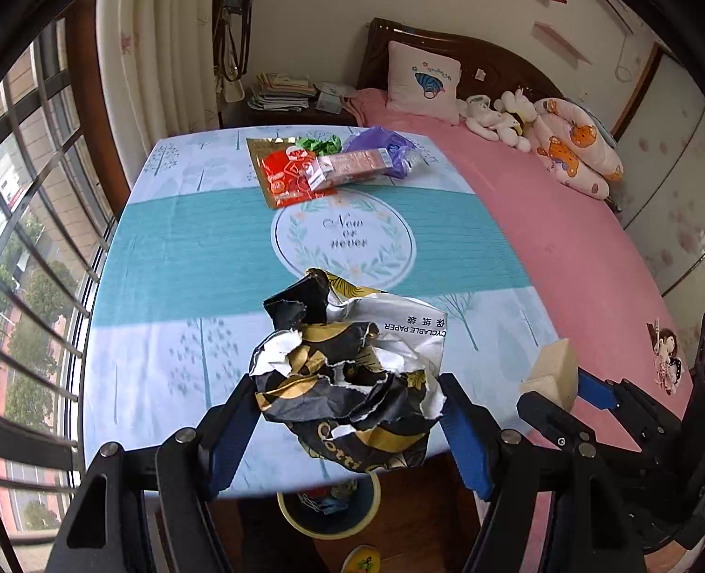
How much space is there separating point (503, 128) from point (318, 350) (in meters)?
1.620

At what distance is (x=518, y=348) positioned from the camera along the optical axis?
0.345 meters

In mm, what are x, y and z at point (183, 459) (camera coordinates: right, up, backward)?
(-47, -47, -59)

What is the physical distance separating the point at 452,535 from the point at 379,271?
976 mm

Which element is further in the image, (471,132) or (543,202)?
(471,132)

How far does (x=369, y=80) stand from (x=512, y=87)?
34.09 inches

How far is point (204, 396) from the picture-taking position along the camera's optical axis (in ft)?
0.787

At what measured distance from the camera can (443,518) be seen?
701 millimetres

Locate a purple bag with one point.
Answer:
[386,143]

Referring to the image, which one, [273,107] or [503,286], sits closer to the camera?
[503,286]

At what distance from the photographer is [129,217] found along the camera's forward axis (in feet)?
1.124

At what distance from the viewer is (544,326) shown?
0.378 metres

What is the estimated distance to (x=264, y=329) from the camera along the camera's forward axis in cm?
29.3

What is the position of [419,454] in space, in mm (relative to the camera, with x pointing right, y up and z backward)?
(26, -64, -94)

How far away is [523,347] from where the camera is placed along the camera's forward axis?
347 mm

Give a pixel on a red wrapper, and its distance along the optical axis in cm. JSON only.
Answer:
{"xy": [290, 176], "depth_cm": 41.4}

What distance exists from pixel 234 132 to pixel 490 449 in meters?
0.659

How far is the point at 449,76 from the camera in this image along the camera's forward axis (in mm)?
1045

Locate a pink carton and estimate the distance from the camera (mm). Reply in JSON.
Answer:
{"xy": [353, 167], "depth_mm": 409}

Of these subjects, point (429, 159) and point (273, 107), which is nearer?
point (429, 159)
